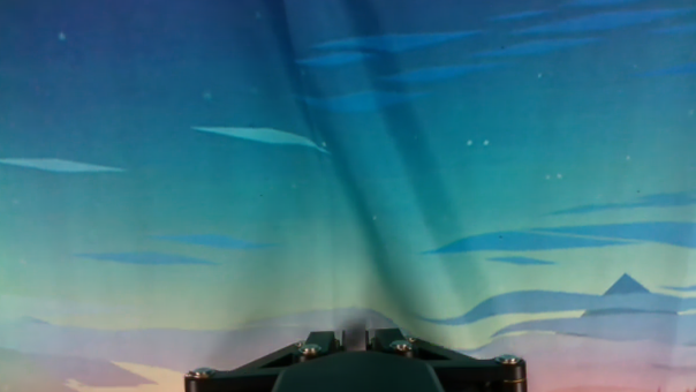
1. Report the depth value at the spot at (x=390, y=206). Give it in cm. Format: JSON
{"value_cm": 26.2}
2. How much distance separates the camera from the spot at (x=358, y=284), in cm? Format: JSON
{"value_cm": 27.2}
3. In this picture, how far from the camera is the spot at (x=290, y=173), in cm? Format: JSON
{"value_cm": 25.4}
4. I need to know if the spot at (x=107, y=173) is closer than 10 centimetres to the camera. Format: JSON
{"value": false}
5. The spot at (x=390, y=206) from the spot at (x=290, y=173), distance, in cm? Format: JSON
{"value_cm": 5.2}
6. Can you measure the spot at (x=600, y=29) to the spot at (x=332, y=29), in cm? Format: JSON
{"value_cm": 12.7}
